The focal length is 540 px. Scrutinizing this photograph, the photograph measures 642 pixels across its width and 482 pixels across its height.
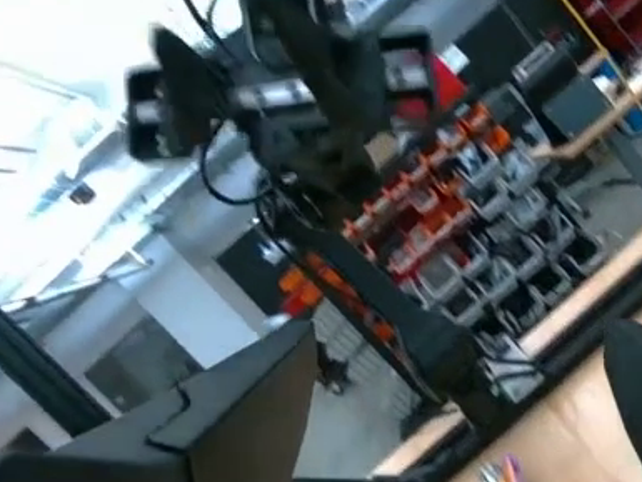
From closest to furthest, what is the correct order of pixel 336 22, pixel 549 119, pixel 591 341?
pixel 336 22, pixel 591 341, pixel 549 119

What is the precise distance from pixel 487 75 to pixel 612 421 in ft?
13.617

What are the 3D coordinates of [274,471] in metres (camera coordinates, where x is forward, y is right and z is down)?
(0.086, -0.007, 0.036)

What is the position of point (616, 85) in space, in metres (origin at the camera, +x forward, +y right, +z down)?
(2.239, 1.317, -0.698)

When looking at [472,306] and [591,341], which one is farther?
[472,306]

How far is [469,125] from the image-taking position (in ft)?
7.331

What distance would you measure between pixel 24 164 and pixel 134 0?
4.642ft

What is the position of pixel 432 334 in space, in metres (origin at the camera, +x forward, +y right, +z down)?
(0.638, 0.136, 0.113)

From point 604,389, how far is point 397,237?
73.36 inches

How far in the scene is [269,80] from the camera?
0.337 meters

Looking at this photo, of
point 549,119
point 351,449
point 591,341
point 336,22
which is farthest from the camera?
point 351,449

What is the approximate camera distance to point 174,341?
5010 millimetres

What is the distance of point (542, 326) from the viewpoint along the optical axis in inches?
30.81

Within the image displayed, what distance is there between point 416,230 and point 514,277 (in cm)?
47.5

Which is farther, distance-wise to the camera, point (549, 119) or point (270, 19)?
point (549, 119)

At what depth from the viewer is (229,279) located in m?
4.937

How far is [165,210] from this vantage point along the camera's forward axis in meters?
4.982

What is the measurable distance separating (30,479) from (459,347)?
2.063 feet

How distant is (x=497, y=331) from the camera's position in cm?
224.1

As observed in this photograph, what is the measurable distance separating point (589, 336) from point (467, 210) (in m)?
1.665

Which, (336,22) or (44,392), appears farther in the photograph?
(44,392)

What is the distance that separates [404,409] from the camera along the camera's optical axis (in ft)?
9.595

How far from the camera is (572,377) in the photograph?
2.017ft
